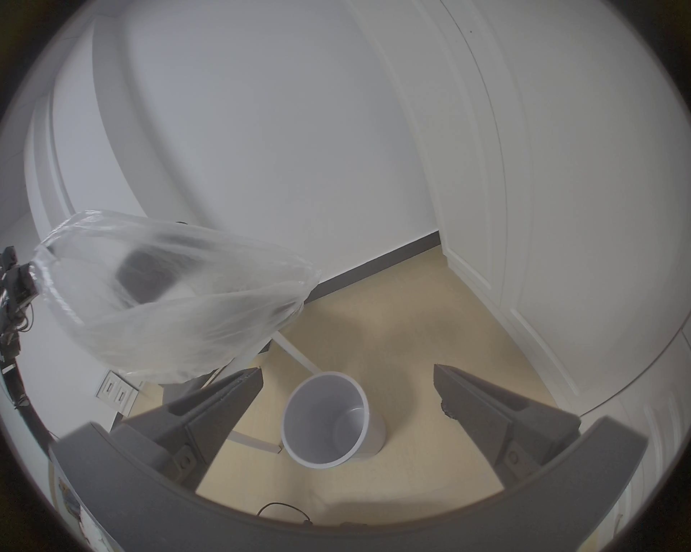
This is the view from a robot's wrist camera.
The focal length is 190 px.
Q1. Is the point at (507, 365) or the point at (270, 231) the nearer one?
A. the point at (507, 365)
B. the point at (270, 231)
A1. A. the point at (507, 365)

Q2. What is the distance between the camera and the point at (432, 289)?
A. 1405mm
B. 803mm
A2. B. 803mm

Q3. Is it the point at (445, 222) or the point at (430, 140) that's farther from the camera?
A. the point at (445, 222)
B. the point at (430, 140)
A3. A. the point at (445, 222)

